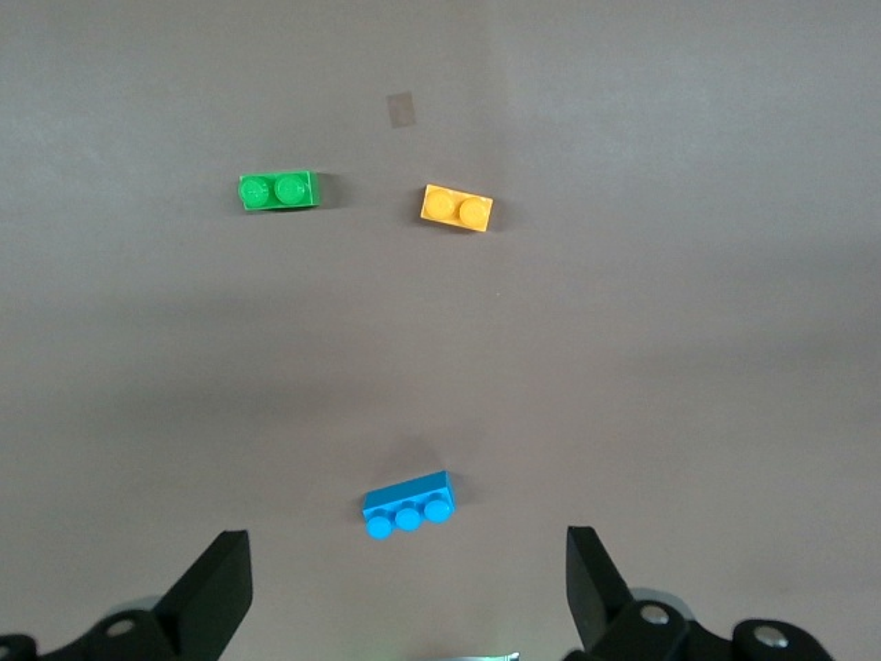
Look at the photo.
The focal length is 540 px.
If the gripper must move toward the green brick near (264,192), should it shift left or right in this view?
Options: left | right
left
Which word wrongly describes where the green brick near (264,192) is relative to the blue brick near (402,506), left or right?
Options: right | left
right
